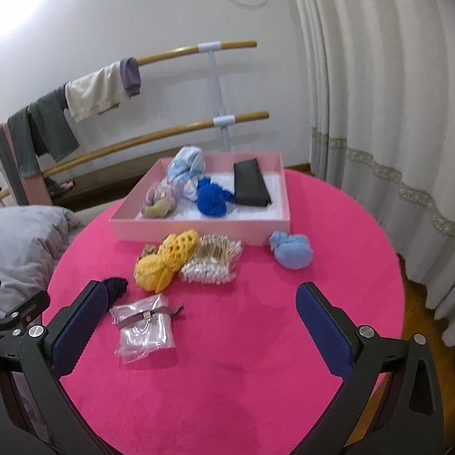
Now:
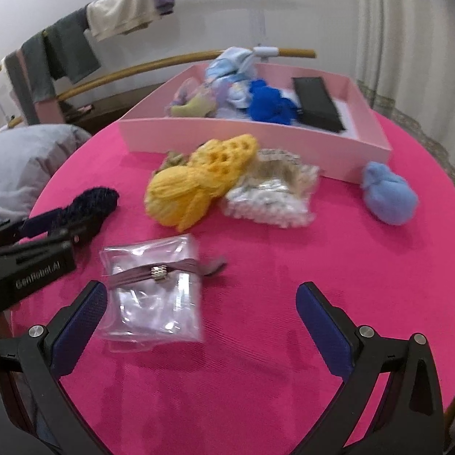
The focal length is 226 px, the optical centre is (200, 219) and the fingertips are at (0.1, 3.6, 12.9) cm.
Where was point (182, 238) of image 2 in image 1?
[158, 295]
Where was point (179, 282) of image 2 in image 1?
[158, 319]
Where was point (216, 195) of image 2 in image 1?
[175, 270]
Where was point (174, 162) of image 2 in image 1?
[149, 252]
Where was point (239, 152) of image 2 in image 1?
[186, 244]
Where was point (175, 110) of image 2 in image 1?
[147, 210]
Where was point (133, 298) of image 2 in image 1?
[132, 331]
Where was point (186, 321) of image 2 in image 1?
[163, 339]
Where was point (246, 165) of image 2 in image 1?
[191, 250]
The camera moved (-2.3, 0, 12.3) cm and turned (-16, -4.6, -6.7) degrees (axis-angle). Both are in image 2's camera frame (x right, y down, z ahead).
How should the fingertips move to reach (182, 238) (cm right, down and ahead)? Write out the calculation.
In image 1: (158, 295)
Lens distortion: too large to triangulate
Depth ≈ 15.6 cm
Right of the camera = (x - centre x) * depth / focal length = (182 - 200) * 15.6 / 226 = -1.2 cm
Down from the camera = (y - centre y) * depth / focal length = (238 - 219) * 15.6 / 226 = 1.3 cm
Offset = (right, down, depth) - fingertips = (-1.2, 1.3, 15.6) - (0.1, 3.6, 12.9) = (-1.3, -2.3, 2.7) cm
Would closing now pinch that exact spot? no
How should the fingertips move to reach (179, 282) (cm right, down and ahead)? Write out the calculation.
In image 1: (158, 319)
Lens distortion: too large to triangulate
Depth ≈ 13.8 cm
Right of the camera ≈ -1.3 cm
Down from the camera ≈ 4.0 cm
Offset = (right, down, depth) - fingertips = (-1.3, 4.0, 13.8) - (0.1, 3.6, 12.9) = (-1.4, 0.4, 0.9) cm
Would closing now pinch that exact spot? maybe
